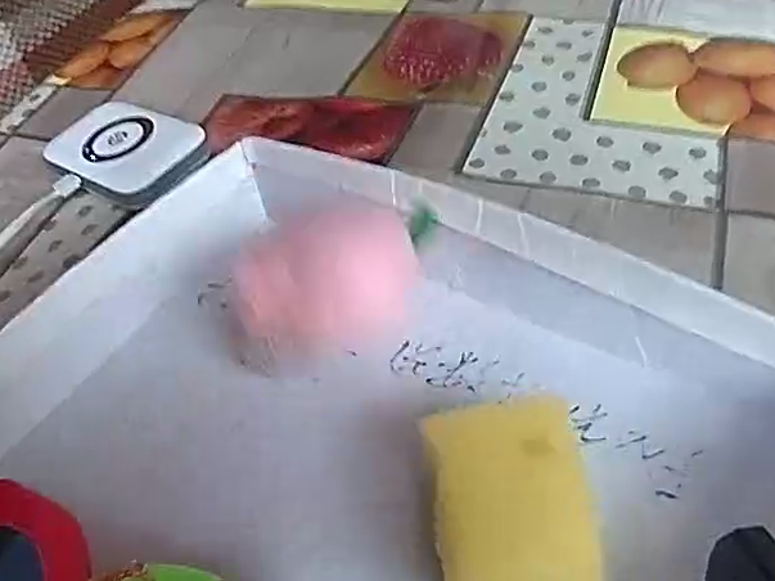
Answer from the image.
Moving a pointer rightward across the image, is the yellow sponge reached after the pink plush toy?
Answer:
yes
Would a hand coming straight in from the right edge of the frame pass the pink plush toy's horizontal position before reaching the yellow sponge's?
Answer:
no
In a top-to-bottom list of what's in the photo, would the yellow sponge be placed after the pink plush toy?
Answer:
yes
